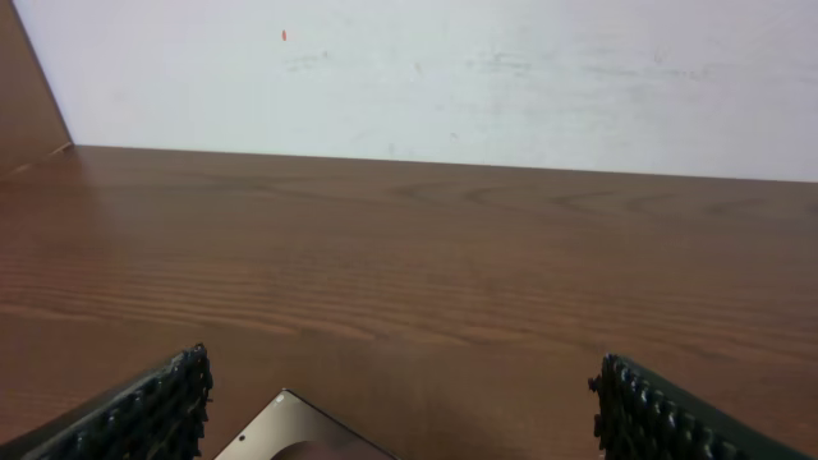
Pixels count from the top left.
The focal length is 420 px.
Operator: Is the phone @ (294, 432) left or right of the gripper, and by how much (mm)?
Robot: left: 69 millimeters
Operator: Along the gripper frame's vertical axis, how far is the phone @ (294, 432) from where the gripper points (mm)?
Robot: down: 142 millimeters
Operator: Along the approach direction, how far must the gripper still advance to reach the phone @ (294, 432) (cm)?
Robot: about 9.5 centimeters
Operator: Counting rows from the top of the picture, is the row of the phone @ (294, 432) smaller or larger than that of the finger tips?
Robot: larger
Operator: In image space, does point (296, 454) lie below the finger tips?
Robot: yes
